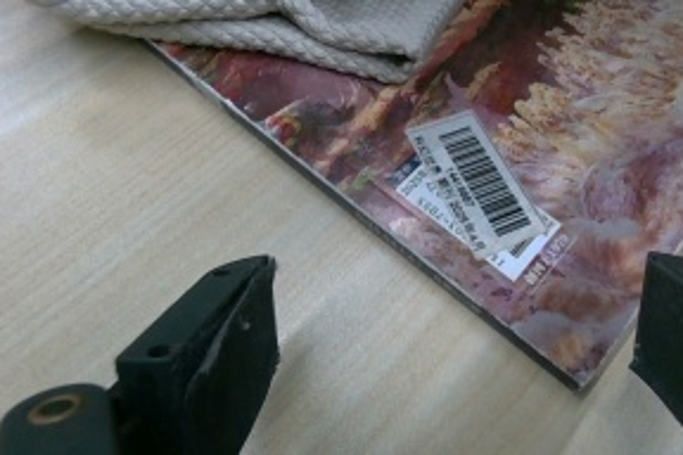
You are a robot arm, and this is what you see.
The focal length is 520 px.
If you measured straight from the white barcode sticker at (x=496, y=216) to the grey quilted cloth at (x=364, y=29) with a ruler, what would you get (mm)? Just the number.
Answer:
65
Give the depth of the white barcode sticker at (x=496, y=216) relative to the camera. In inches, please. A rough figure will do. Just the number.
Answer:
5
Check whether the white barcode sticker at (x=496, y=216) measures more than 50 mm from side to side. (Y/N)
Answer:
N
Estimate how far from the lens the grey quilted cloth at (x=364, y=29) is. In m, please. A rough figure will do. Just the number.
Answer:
0.14
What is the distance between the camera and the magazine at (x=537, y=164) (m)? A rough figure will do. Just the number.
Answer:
0.13
